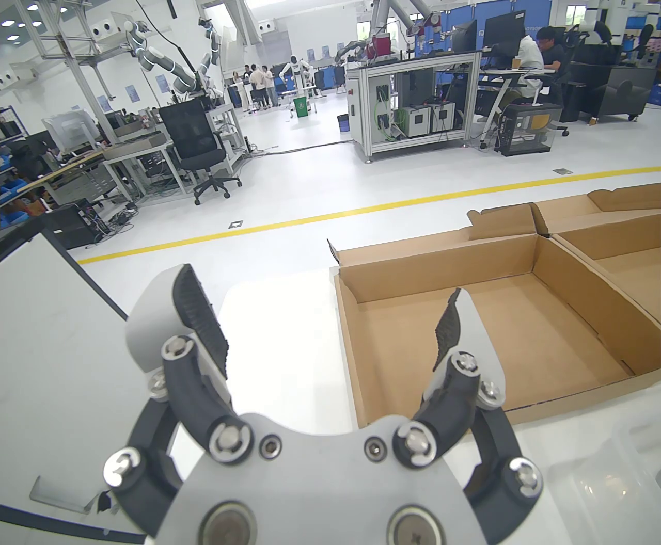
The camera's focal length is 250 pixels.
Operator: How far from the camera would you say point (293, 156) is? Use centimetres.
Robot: ~365.6 centimetres
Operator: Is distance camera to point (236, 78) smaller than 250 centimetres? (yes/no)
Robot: No
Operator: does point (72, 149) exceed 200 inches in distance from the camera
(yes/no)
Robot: No
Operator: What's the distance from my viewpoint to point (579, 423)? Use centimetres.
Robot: ~22.3 centimetres
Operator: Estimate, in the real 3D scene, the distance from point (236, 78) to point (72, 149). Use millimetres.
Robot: ~3788 millimetres
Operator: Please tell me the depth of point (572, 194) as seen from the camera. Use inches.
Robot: ~70.0 inches
